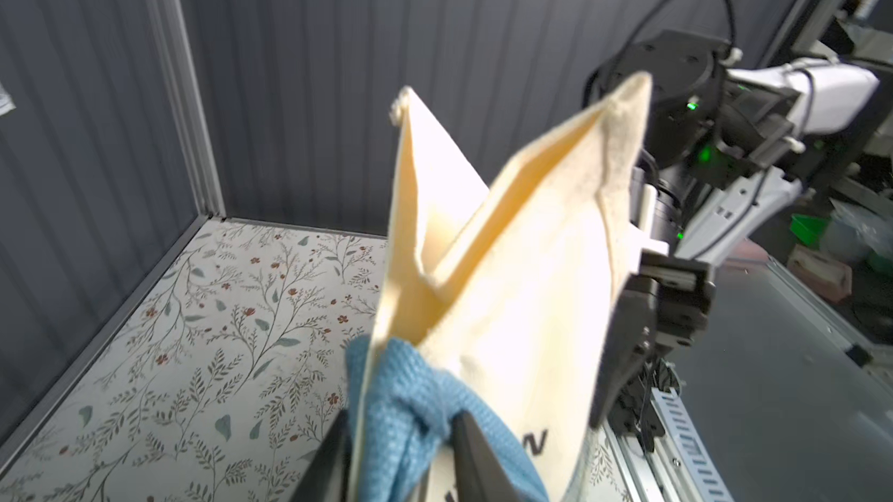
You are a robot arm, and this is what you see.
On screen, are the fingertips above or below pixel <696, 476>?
In the frame, the fingertips are above pixel <696, 476>.
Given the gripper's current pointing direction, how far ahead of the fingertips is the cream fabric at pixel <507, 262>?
I'd say 2.5 centimetres.
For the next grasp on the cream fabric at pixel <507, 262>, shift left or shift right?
Right for the cream fabric at pixel <507, 262>.
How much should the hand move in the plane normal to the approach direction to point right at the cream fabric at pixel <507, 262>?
Move 3.0 centimetres to the right and 3.2 centimetres up.
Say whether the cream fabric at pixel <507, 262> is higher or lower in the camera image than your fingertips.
The cream fabric at pixel <507, 262> is higher in the camera image.
